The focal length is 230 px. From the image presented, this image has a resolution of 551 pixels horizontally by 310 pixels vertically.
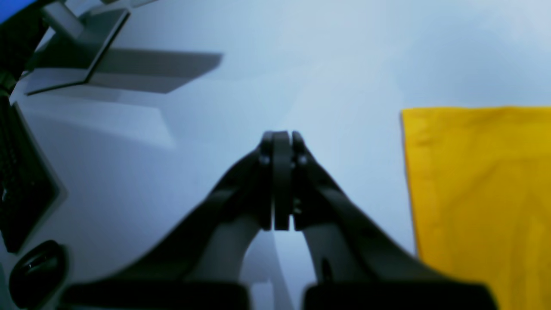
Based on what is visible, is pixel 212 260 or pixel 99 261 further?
pixel 99 261

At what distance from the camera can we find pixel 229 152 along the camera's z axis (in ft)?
0.98

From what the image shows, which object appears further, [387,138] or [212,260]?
[387,138]

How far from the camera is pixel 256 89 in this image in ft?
1.07

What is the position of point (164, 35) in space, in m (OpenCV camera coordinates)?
(-0.239, -0.252, 0.482)

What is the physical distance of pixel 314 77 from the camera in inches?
11.68

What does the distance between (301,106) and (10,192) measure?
0.49 metres

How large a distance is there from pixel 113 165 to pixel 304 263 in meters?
0.33

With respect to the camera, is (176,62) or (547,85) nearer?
(547,85)

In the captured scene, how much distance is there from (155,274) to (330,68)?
293 mm

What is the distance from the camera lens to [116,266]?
287mm

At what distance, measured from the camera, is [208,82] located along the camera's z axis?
0.37m

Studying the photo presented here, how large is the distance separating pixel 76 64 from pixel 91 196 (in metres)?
0.39

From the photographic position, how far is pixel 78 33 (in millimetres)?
605

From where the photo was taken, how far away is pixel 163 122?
369mm

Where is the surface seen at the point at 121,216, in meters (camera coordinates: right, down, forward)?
(-0.217, 0.081, 0.318)

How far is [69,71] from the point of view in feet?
1.78
